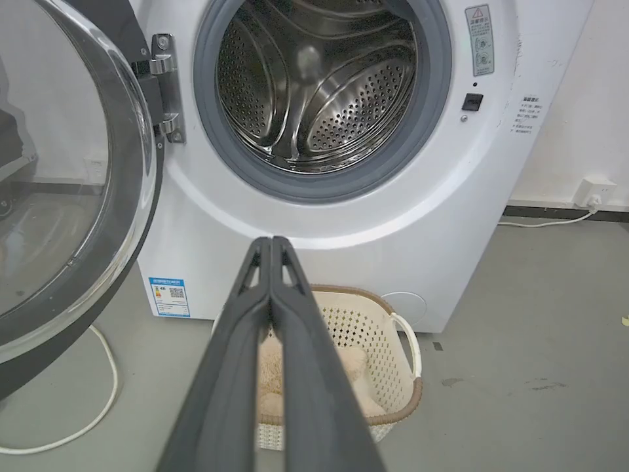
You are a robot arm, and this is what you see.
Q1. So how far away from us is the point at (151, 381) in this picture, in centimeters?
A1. 55.6 cm

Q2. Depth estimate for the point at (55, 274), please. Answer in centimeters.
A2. 29.5 cm

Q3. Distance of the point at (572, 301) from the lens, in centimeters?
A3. 84.8 cm

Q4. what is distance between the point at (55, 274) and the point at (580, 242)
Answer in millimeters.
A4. 1348 mm

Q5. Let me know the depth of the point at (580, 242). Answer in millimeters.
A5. 1075 mm

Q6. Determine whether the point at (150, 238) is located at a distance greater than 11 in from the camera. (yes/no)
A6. yes

